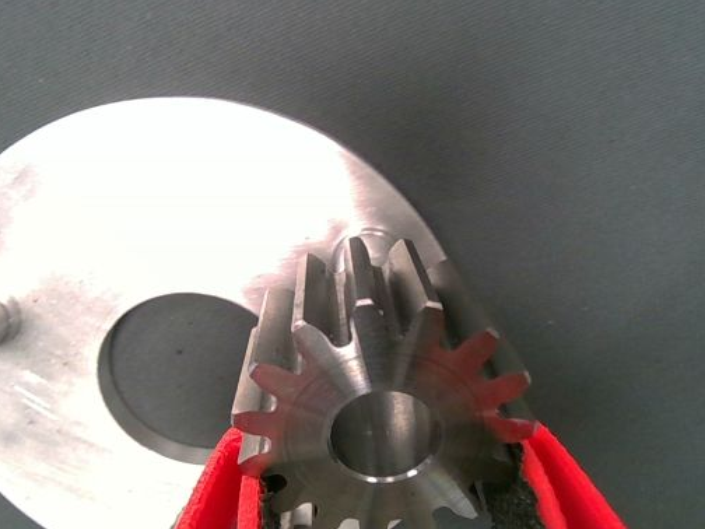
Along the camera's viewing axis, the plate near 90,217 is 12.1 cm out.
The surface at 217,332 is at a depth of 13.7 cm.
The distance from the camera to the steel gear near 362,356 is 7.0 cm.
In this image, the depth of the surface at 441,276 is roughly 8.5 cm.
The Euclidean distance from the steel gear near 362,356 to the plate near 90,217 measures 8.3 cm.
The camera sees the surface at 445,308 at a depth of 7.7 cm.
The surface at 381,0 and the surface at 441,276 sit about 6.4 cm from each other.
